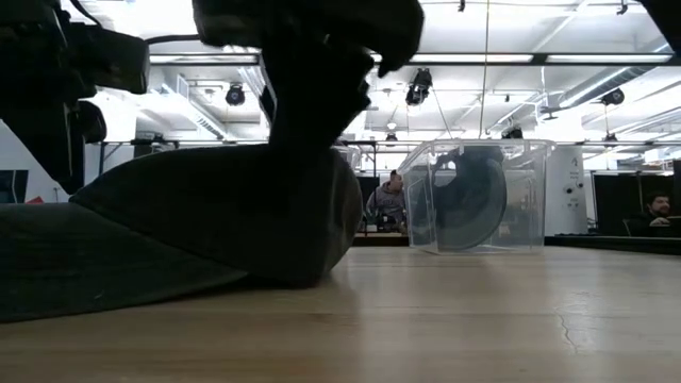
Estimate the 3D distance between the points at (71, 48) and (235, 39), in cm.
14.7
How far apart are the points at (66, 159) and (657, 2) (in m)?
0.539
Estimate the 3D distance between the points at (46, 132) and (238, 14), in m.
0.170
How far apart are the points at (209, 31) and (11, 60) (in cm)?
13.9
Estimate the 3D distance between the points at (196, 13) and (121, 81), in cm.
18.0
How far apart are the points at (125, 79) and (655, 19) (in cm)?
51.9
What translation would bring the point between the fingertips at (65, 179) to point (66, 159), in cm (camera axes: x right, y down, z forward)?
1.2, -1.4, -1.4
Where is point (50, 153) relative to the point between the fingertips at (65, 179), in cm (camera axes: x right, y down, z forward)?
0.5, -1.8, -2.0
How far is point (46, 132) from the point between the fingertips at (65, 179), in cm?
3.9
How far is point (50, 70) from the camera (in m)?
0.245
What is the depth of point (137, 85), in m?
0.331
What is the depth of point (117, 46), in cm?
29.3
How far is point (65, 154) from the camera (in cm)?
25.4
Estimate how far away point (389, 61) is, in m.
0.155
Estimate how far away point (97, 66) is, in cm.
30.3
